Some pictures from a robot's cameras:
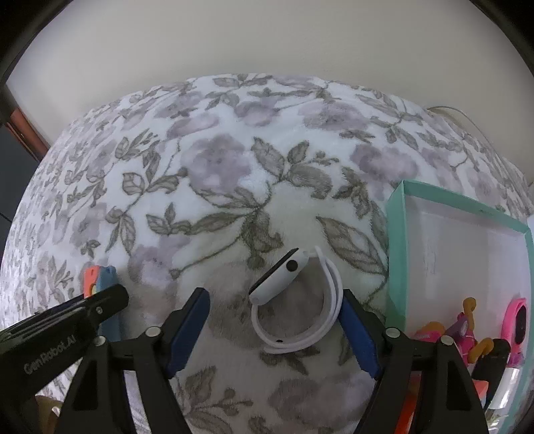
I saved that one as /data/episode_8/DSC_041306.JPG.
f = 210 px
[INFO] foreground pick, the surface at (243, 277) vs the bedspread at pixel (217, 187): the surface at (243, 277)
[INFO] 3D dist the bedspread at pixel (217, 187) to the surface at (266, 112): 11 centimetres
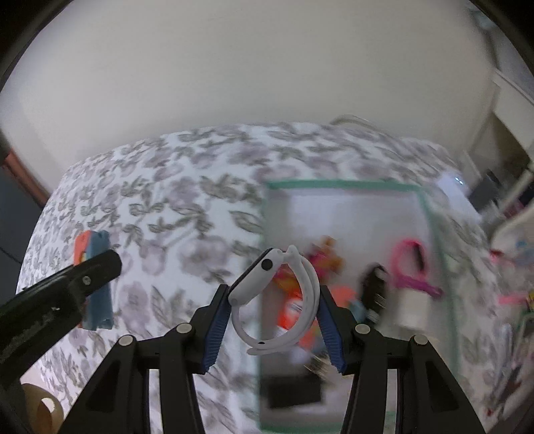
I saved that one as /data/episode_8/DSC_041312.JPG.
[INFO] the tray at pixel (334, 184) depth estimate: 26 centimetres
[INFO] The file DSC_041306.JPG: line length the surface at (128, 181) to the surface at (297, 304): 21 centimetres
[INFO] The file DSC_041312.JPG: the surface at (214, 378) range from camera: 18 centimetres
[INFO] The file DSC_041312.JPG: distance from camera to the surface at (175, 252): 26 centimetres
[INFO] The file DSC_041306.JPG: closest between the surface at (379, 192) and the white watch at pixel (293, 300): the white watch at pixel (293, 300)
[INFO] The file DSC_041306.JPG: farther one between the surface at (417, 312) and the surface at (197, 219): the surface at (197, 219)
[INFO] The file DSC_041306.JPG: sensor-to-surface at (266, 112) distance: 20 centimetres
